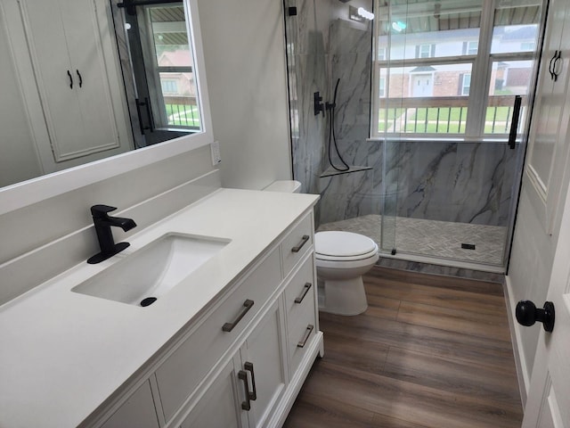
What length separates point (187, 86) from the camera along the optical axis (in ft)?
5.90

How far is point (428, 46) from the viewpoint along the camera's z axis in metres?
3.46

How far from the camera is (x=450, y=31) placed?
3367 millimetres

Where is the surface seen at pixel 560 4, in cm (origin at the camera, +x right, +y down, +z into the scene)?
(130, -99, 185)

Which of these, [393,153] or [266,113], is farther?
[393,153]

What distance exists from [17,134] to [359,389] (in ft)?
5.69

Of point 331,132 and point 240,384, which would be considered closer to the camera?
point 240,384

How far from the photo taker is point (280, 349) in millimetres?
1566

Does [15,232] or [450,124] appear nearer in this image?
[15,232]

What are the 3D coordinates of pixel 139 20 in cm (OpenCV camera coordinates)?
(-57, -76, 154)

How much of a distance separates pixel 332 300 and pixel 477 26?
2.61 meters

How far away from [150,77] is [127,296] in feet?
2.93

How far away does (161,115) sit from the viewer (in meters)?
1.66

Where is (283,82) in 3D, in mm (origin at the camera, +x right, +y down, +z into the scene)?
(-9, -898, 2686)

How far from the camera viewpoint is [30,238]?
115 centimetres

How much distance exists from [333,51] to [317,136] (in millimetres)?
757

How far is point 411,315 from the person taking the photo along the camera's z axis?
96.7 inches

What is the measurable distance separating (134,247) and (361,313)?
1.57 metres

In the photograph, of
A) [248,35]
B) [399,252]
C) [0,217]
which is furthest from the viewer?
[399,252]

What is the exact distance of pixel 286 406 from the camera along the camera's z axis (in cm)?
163

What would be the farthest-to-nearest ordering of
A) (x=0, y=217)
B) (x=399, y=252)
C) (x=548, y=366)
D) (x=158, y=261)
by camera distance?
1. (x=399, y=252)
2. (x=158, y=261)
3. (x=0, y=217)
4. (x=548, y=366)

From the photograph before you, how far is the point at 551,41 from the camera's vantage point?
2.01m

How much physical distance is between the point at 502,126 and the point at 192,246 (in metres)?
3.08
